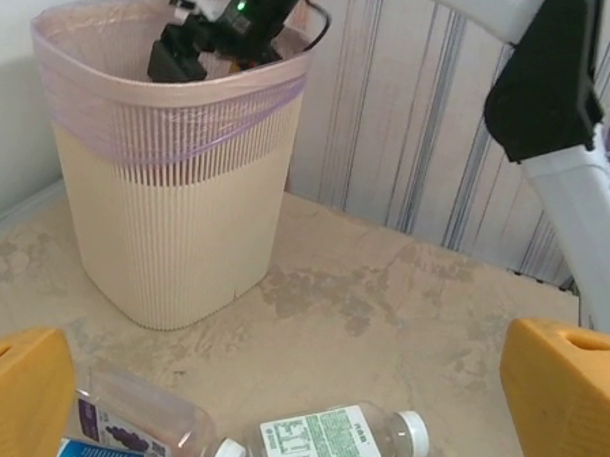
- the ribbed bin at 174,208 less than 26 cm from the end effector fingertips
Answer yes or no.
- no
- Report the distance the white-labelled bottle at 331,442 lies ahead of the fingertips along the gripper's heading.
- 22.3 cm
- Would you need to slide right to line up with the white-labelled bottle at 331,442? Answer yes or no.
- yes
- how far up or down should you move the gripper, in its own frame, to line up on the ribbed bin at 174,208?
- 19.4 cm down
